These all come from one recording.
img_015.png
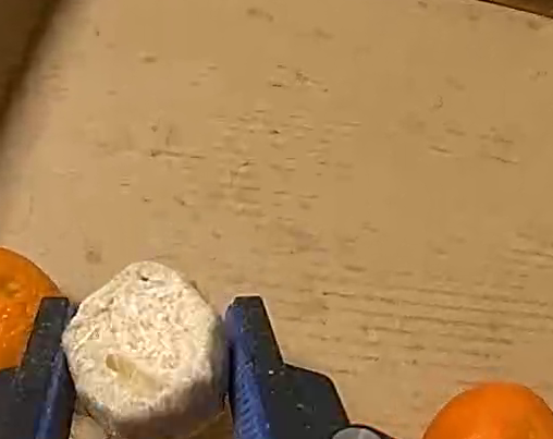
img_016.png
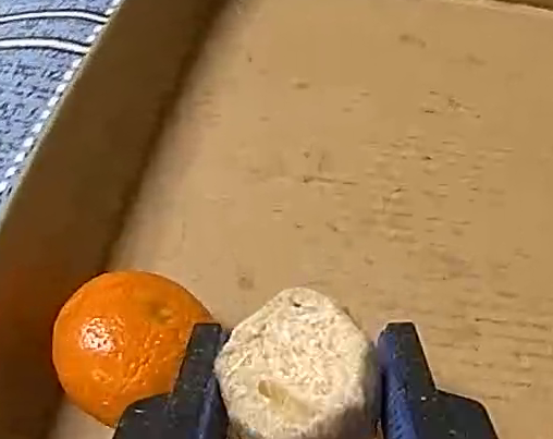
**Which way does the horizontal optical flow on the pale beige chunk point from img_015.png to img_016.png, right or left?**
right

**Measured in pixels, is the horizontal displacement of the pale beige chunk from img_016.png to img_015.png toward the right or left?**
left

